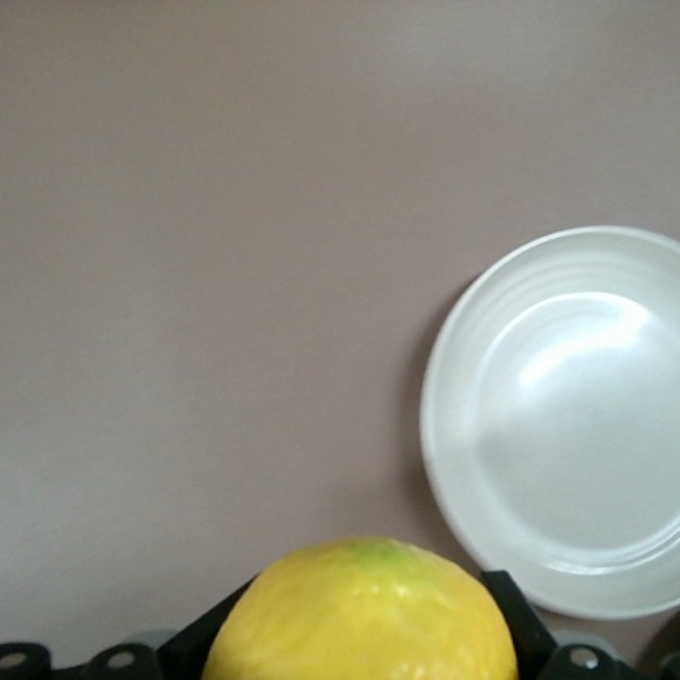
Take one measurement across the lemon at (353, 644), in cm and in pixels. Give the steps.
Actual span ≈ 5.3 cm
Opposite edges: (213, 644), (511, 644)
Span in the image = 511 - 213 = 298 px
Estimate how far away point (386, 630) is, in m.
0.098
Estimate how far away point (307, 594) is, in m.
0.105
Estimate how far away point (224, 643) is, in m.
0.106
